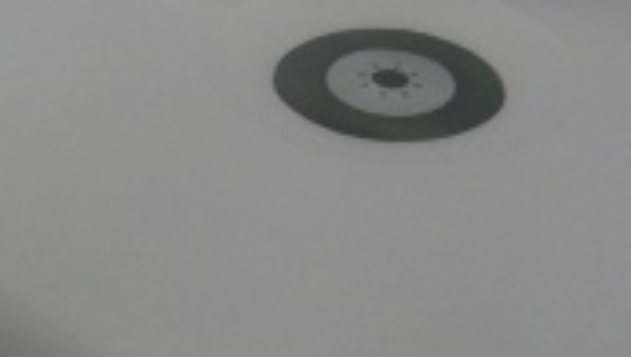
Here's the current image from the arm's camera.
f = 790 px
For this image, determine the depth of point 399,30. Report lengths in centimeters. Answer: 7.8 centimeters.
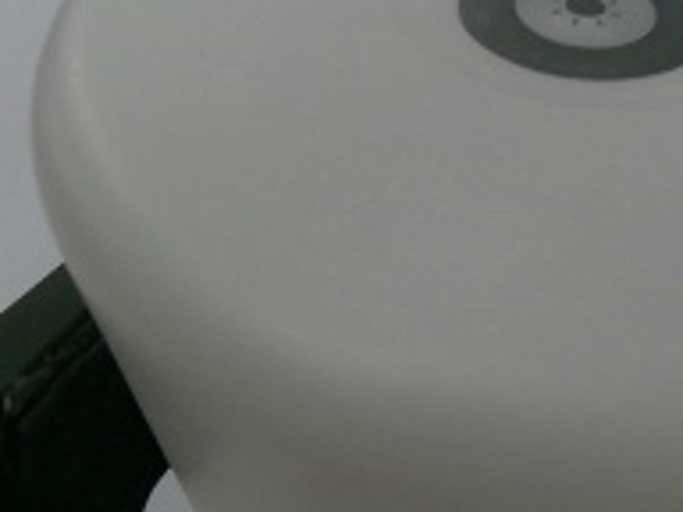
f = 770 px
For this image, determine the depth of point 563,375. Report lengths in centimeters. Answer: 4.1 centimeters.
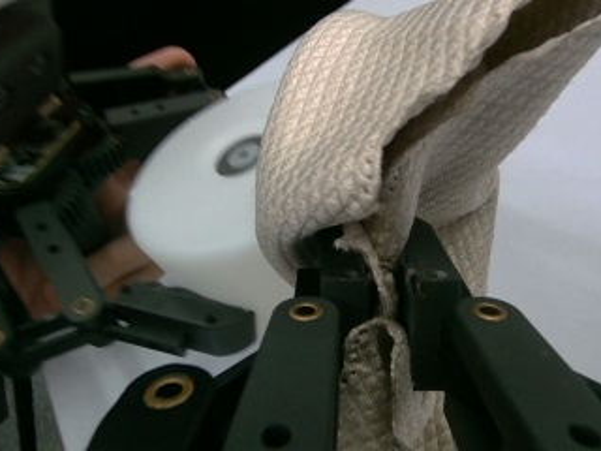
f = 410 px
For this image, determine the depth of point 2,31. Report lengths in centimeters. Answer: 13.8 centimeters.
